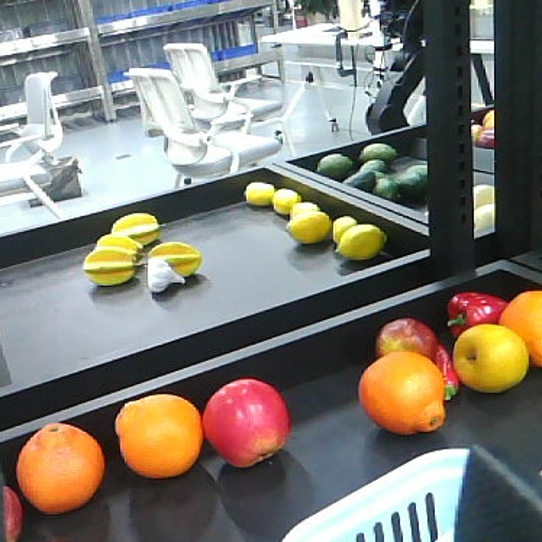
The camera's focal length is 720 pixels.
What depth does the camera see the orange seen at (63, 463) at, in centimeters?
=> 74.0 centimeters
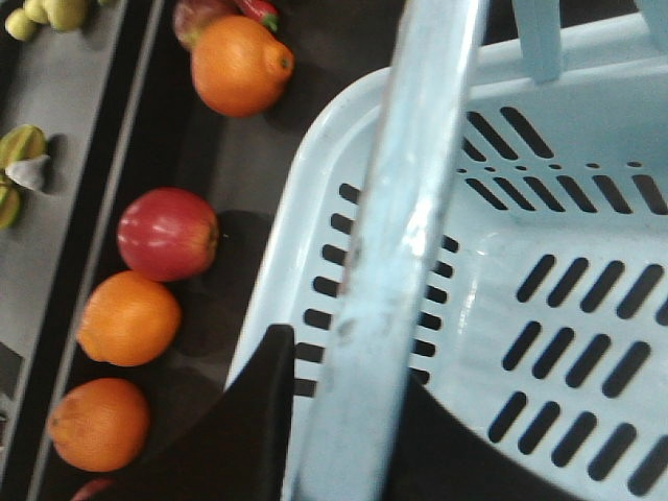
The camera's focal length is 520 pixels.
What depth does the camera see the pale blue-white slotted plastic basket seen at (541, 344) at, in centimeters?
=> 28.8 centimeters
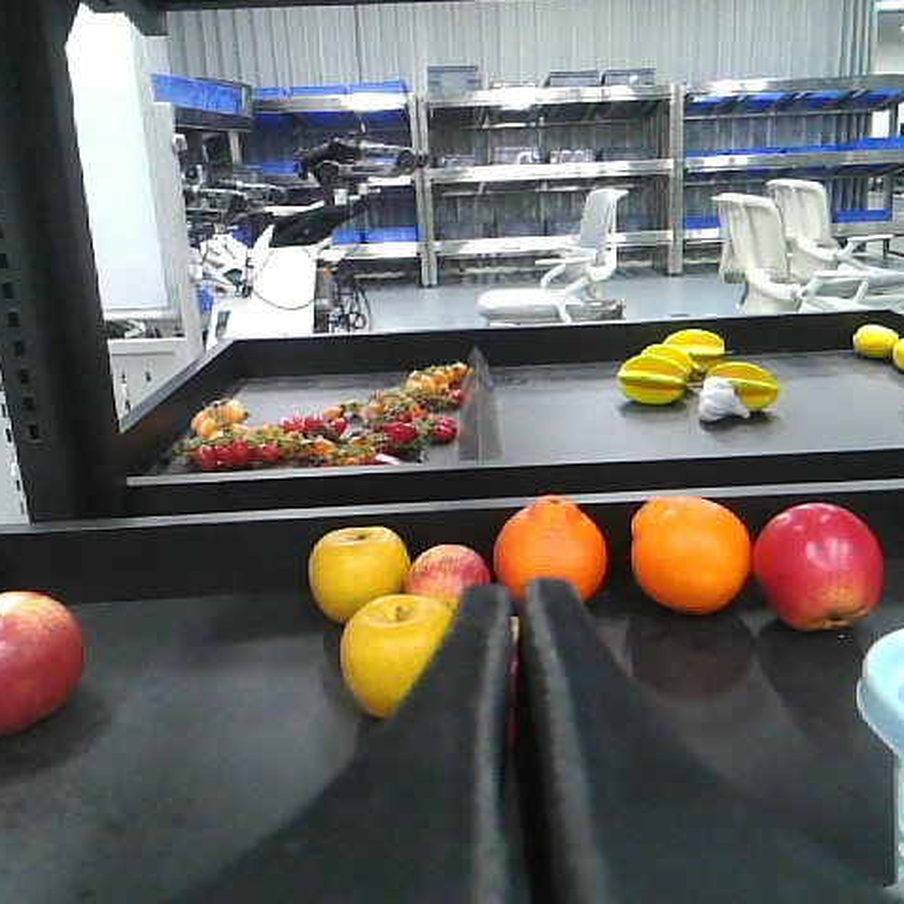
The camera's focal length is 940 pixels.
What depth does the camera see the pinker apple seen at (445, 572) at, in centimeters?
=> 71.0 centimeters
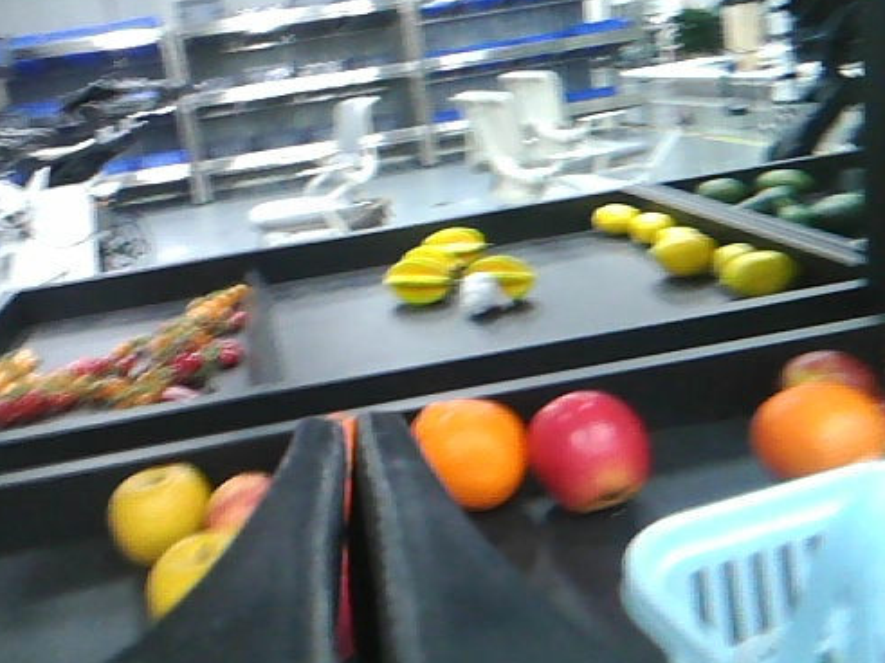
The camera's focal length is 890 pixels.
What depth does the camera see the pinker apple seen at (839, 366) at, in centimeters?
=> 78.6 centimeters
